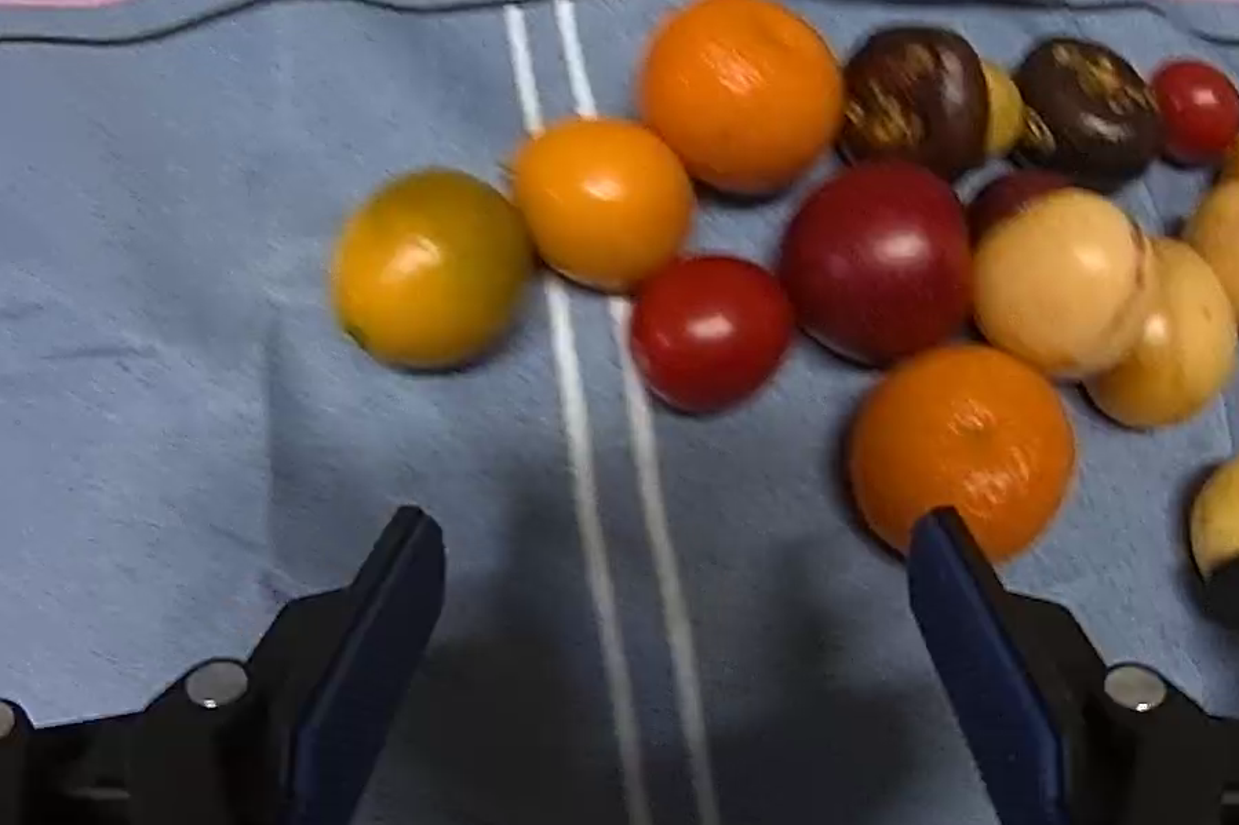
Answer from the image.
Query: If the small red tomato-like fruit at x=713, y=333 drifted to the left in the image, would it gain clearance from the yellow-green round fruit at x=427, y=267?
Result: No
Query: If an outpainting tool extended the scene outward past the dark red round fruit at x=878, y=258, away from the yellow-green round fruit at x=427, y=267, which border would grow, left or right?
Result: Right
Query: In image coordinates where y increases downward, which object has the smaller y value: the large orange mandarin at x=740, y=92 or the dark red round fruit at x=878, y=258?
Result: The large orange mandarin
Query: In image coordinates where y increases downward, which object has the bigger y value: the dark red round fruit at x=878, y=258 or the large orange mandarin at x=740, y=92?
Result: The dark red round fruit
